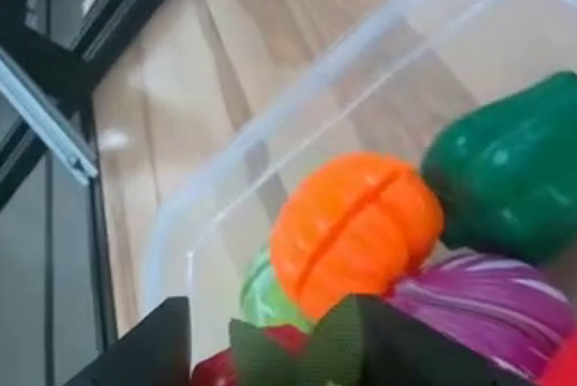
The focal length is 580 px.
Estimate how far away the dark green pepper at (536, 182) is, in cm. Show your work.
True span ≈ 4.3 cm
Edge pixels: (499, 100), (565, 247)
Apparent span = √((565 - 499)² + (247 - 100)²) = 161 px
Depth = focal length × true span / apparent span = 580 × 4.3 / 161 = 15.5 cm
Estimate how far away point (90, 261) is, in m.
0.413
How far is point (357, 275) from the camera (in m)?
0.153
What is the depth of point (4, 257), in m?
2.954
